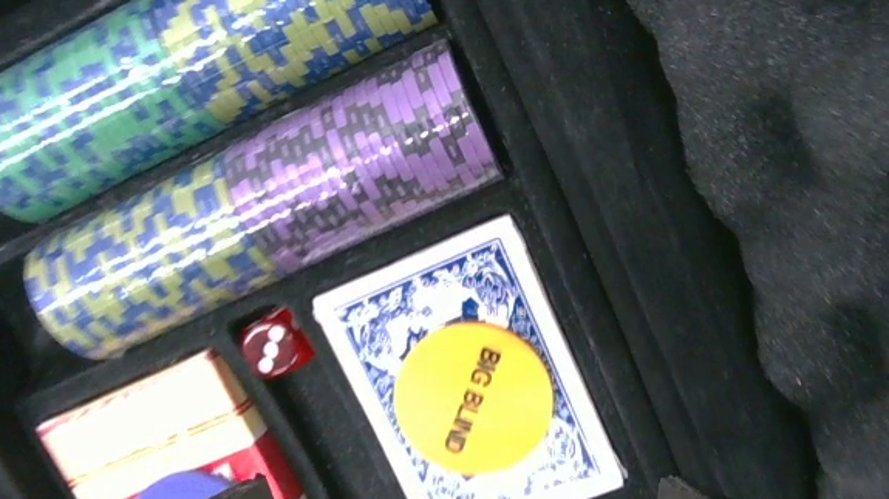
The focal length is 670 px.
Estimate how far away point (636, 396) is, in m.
0.186
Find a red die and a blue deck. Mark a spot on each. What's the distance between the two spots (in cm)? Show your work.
Red die: at (274, 343), depth ≈ 20.7 cm
Blue deck: at (552, 475), depth ≈ 20.9 cm
Difference in the image plane ≈ 9.5 cm
Depth difference = 20.9 - 20.7 = 0.2 cm
Distance = √(difference in the image plane² + depth difference²) = √(9.5² + 0.2²) = 9.5 cm
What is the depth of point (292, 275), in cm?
20.2
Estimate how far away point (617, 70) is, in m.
0.153
